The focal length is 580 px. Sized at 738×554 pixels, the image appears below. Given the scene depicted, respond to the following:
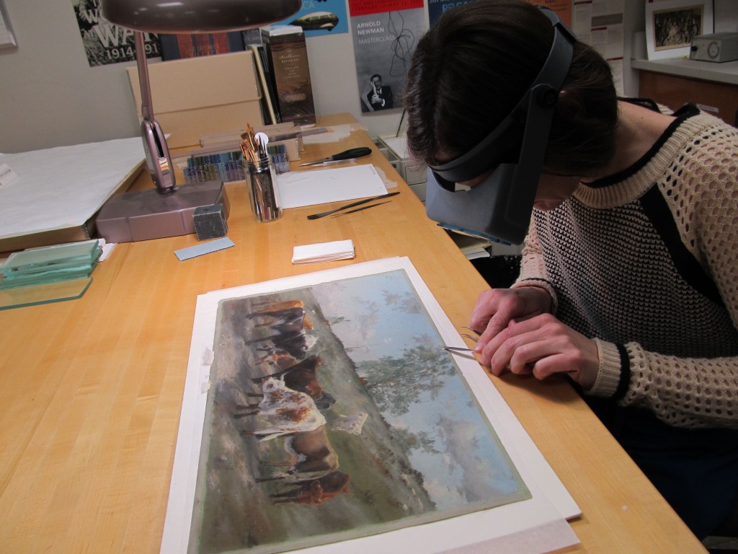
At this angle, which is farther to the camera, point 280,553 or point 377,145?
point 377,145

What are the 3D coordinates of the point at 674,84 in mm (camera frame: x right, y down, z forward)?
(1007, -632, 1918)

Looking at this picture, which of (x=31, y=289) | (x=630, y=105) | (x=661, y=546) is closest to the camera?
(x=661, y=546)

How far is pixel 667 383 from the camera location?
67 cm

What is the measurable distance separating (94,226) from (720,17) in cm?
209

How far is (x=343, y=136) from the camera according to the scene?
184cm

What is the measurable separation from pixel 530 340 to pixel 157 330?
21.8 inches

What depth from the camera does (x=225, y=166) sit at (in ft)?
4.98

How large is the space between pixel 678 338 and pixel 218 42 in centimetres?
168

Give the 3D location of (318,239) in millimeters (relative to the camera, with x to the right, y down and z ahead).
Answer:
(-98, -74, 1146)

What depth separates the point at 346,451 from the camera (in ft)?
1.97

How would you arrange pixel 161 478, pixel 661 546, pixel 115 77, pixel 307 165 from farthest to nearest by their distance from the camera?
pixel 115 77 → pixel 307 165 → pixel 161 478 → pixel 661 546

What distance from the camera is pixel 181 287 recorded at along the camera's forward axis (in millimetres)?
1022

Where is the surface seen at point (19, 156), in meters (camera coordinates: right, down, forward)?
(-1.06, -0.36, 1.77)

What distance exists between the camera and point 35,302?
3.36ft

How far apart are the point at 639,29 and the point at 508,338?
72.5 inches

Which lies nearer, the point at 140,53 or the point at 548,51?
the point at 548,51

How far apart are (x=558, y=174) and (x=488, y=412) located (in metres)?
0.29

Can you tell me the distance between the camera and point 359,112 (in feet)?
7.03

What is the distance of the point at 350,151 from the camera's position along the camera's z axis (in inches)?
63.6

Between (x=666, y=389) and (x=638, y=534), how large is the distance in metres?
0.24

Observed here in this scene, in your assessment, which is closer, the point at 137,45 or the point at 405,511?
the point at 405,511

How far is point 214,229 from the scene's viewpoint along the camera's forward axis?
3.98ft
